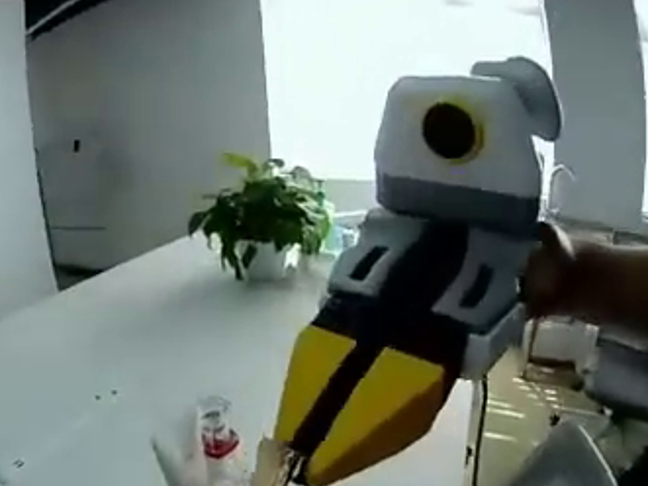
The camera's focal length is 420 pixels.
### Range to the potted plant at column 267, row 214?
about 108.9 cm

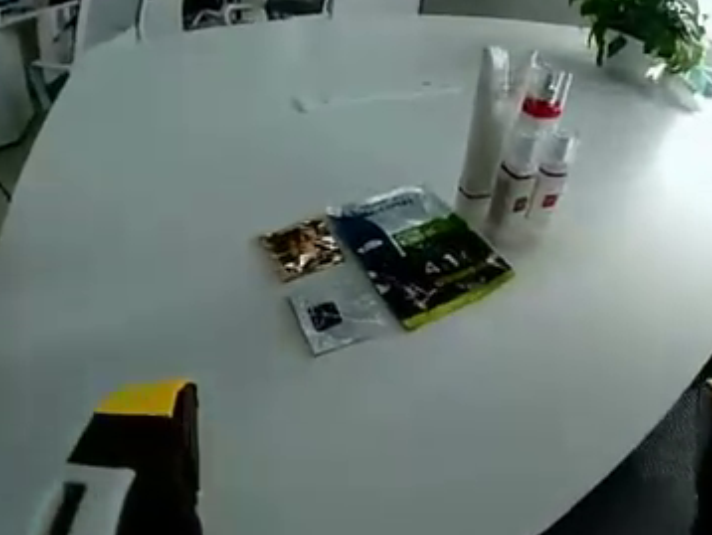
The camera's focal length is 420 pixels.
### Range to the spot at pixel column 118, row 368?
about 28.3 cm

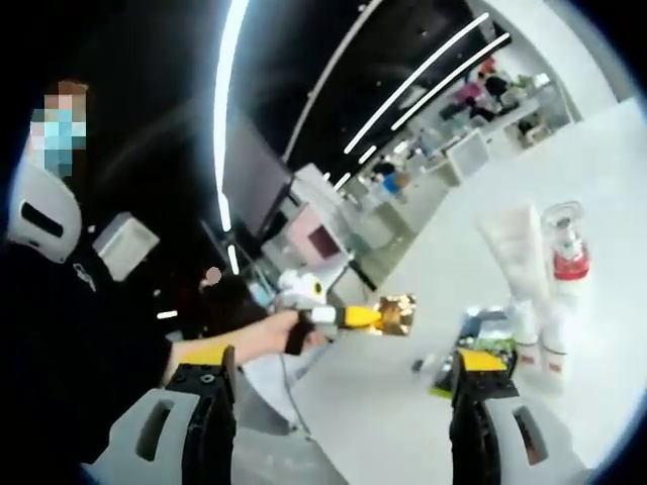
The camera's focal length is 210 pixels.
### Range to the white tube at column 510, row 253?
about 13.8 cm

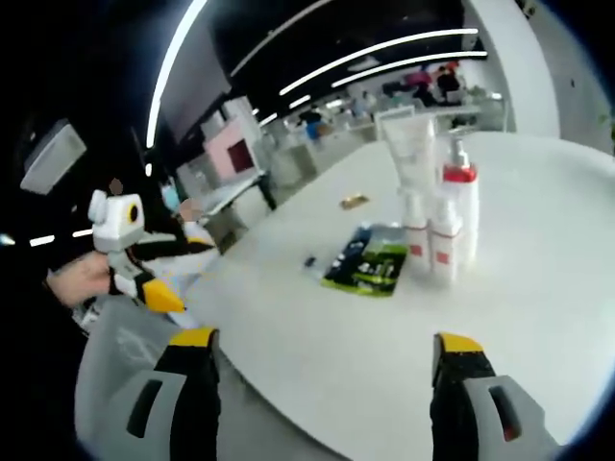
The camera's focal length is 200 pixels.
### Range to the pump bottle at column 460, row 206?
about 16.8 cm

